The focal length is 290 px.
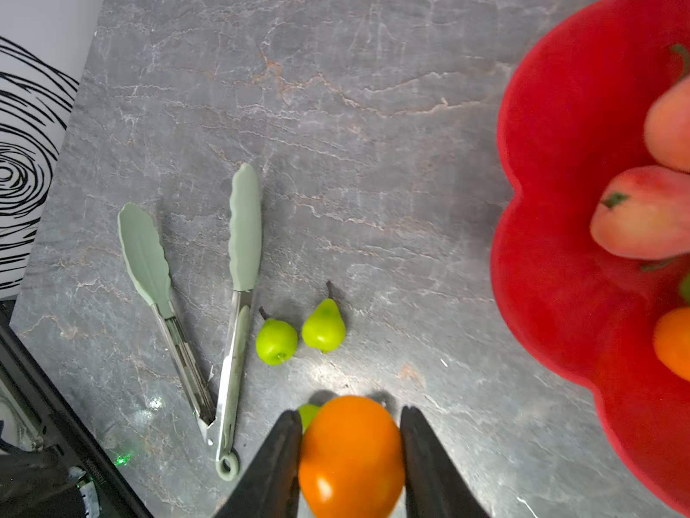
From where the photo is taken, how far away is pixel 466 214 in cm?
19.2

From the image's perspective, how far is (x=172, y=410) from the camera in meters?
0.290

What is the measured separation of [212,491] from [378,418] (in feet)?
0.902

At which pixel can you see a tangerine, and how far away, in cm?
(351,453), 7.7 cm

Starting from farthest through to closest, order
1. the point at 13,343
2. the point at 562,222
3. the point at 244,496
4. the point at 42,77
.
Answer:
1. the point at 13,343
2. the point at 42,77
3. the point at 562,222
4. the point at 244,496

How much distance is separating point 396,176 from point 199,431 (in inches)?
10.97

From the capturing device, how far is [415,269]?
204 mm

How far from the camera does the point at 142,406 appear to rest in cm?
30.6

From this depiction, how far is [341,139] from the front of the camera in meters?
0.226

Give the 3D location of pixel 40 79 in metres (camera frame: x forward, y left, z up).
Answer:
(0.375, 0.386, 0.213)

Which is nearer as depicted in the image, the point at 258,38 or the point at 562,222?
the point at 562,222

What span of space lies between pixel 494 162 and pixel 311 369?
0.633 ft

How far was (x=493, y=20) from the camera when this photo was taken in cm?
18.6

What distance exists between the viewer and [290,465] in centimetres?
7.7

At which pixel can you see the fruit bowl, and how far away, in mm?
(571, 277), 156 mm

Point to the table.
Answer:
(347, 134)

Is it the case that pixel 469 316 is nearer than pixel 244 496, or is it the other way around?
pixel 244 496

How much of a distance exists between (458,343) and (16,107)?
0.567 meters

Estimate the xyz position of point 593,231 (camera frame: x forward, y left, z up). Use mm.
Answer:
(148, -129, 13)

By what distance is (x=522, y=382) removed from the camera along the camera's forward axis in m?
0.178
